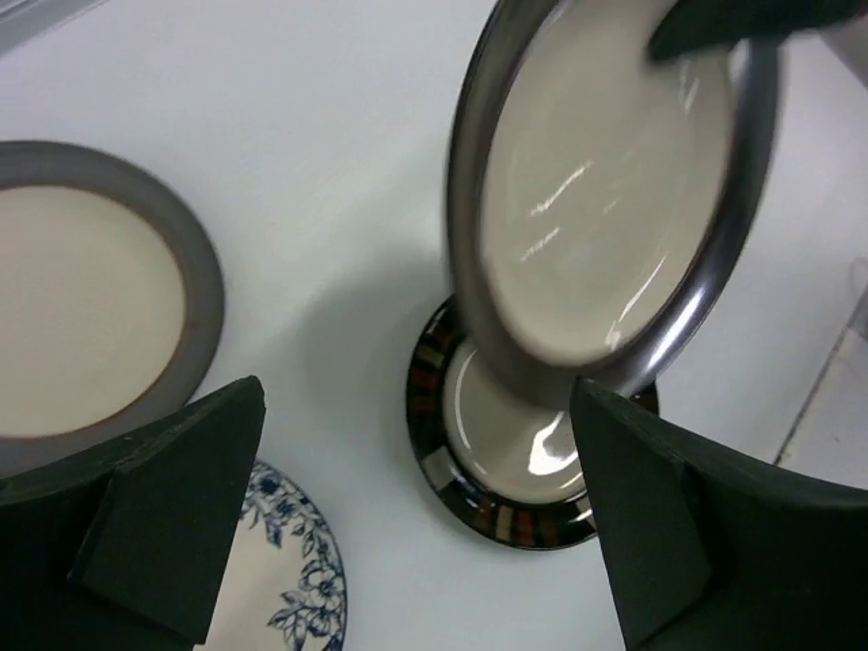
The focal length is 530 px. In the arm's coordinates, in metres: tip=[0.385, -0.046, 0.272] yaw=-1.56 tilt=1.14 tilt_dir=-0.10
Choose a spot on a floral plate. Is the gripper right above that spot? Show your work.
Floral plate: at (281, 602)
Going straight down, the gripper lands at: (347, 439)
Offset right in the image: about -0.041 m
Offset up in the image: about -0.109 m
Image right, in the arm's axes = (cos(yaw), sin(yaw)) = (cos(-1.56), sin(-1.56)) = (0.011, -1.000)
Image up, in the arm's axes = (-sin(yaw), cos(yaw)) = (1.000, 0.011)
Move = offset right * image right + offset up * image up = -0.041 * (0.011, -1.000) + (-0.109) * (1.000, 0.011) = (-0.109, 0.040) m
New position = tip + move = (0.385, -0.046) + (-0.109, 0.040) = (0.276, -0.006) m
Distance to move = sqrt((-0.109)^2 + 0.040^2) = 0.116 m
Lined up (within 0.02 m)? 0.116 >= 0.02, so no
